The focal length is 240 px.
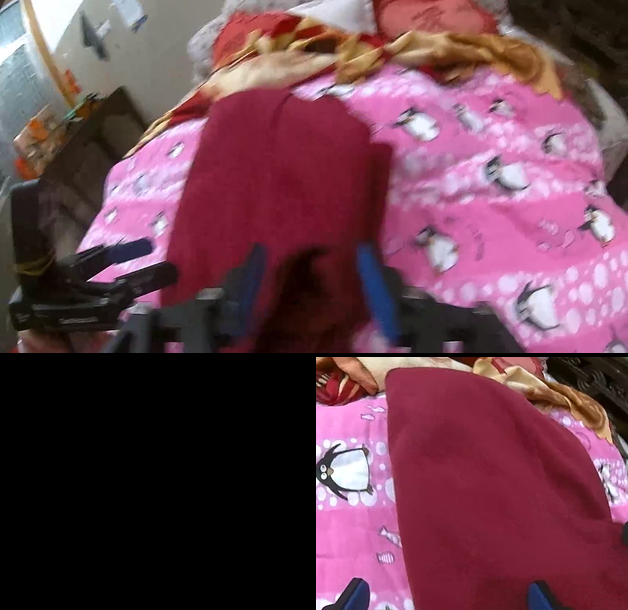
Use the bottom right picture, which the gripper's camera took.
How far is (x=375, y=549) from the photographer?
170mm

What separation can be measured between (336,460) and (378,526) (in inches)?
2.80

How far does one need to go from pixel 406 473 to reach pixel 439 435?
0.035 metres

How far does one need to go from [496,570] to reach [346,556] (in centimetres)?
11.6

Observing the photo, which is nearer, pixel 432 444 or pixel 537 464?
pixel 432 444

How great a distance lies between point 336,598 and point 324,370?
0.875ft

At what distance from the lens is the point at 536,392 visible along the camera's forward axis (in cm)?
47.0

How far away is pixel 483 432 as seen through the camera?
177 millimetres

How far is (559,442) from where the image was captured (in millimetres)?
211

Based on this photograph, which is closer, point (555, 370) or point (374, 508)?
point (374, 508)

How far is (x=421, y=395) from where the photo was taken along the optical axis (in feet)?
0.572

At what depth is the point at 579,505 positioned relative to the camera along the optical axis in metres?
0.188

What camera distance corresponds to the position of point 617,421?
0.905 m

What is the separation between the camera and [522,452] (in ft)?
0.622

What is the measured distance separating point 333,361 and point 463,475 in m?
0.232

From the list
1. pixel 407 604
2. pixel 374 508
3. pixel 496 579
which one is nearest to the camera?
pixel 496 579

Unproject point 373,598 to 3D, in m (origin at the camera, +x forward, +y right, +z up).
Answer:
(0.146, -0.071, -0.083)

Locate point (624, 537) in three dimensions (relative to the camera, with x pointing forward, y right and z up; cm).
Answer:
(15.0, 11.7, -3.6)

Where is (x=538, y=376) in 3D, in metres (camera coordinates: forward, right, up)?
(0.787, 0.251, 0.401)

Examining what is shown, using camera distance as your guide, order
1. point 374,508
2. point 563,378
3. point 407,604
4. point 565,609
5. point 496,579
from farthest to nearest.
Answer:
point 563,378
point 374,508
point 407,604
point 496,579
point 565,609

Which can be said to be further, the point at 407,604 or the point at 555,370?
the point at 555,370

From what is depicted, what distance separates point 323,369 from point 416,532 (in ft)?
0.835

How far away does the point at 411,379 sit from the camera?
18.5 centimetres
